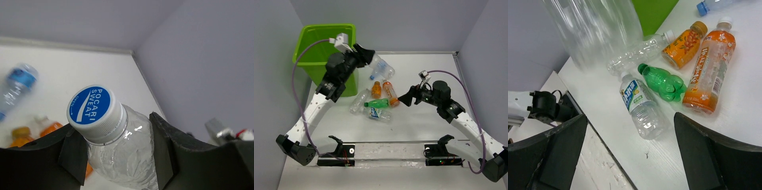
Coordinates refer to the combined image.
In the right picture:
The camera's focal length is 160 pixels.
> gripper aperture needed for the blue label at x=640, y=104 (centimeters)? No need to be exact.
7 cm wide.
